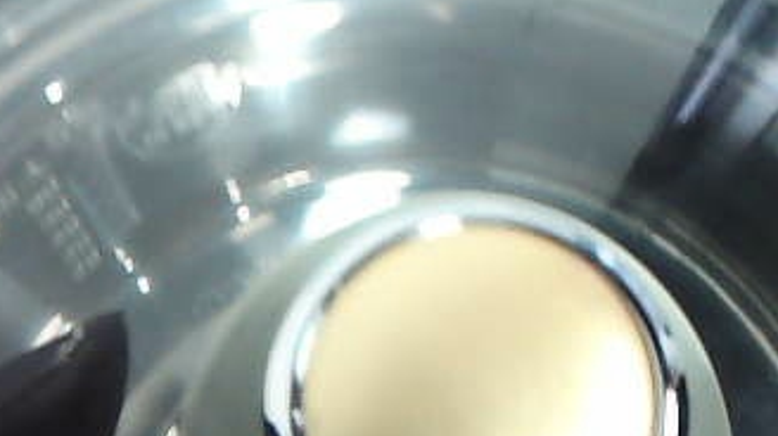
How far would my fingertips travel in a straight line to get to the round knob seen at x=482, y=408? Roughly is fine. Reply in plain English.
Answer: The round knob seen at x=482, y=408 is 15 mm away.
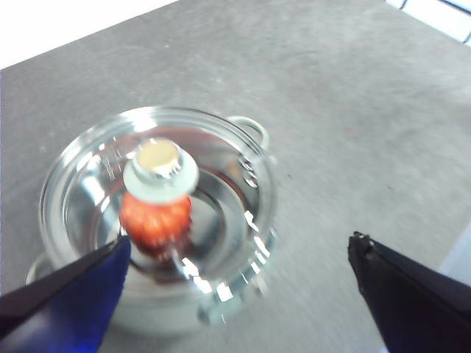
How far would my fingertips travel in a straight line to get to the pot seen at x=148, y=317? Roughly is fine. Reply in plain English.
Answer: The pot seen at x=148, y=317 is 252 mm away.
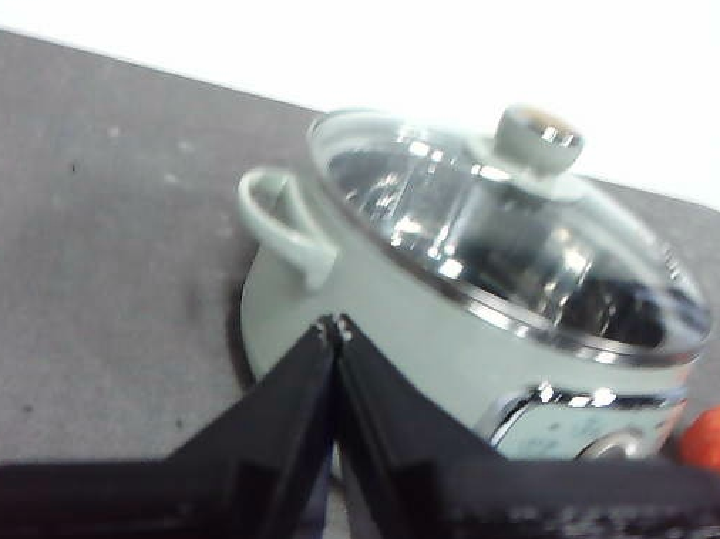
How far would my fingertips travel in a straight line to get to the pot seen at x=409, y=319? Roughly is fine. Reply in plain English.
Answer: The pot seen at x=409, y=319 is 151 mm away.
